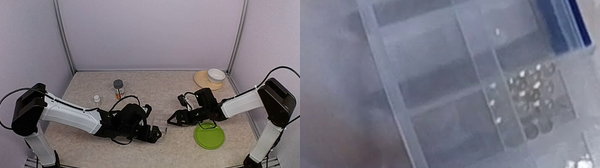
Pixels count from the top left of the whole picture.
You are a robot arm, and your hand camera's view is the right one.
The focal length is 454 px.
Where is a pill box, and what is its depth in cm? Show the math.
Pixel: (465, 47)
Edges: (381, 81), (578, 6)
Span in the image = sqrt((578 - 381)**2 + (81 - 6)**2) = 211 px
Actual span ~ 7.0 cm
Depth = focal length * actual span / span in the image = 454 * 7.0 / 211 = 15.1 cm
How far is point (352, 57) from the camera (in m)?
0.14
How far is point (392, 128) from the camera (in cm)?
13.9
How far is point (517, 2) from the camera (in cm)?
16.5
